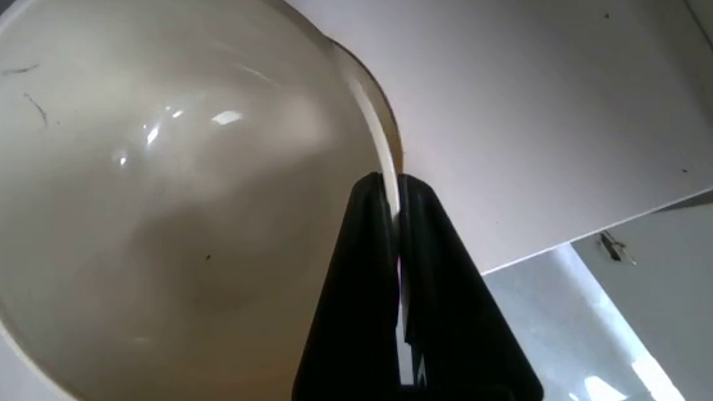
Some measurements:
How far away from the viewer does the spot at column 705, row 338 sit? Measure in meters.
0.306 m
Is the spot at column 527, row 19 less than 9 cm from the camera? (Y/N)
N
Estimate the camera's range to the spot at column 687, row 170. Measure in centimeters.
18.5 cm
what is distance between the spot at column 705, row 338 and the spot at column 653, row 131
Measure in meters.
0.217 m
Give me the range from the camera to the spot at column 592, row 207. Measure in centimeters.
19.3 cm
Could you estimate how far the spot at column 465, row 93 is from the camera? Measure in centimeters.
20.2 cm
